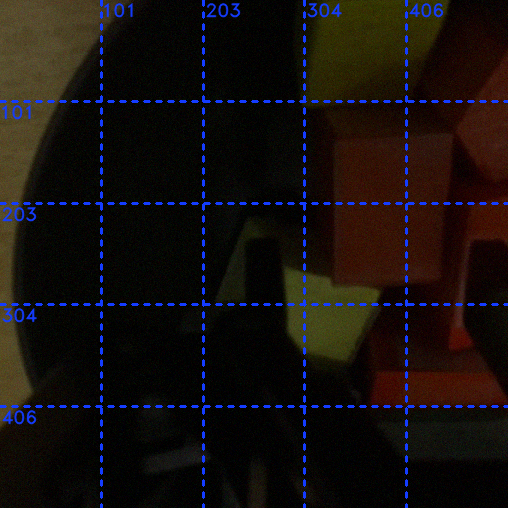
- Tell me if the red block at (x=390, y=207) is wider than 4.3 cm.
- Nope
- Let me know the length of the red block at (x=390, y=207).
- 4.3 cm
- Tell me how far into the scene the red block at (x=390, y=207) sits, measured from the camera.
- 16.9 cm
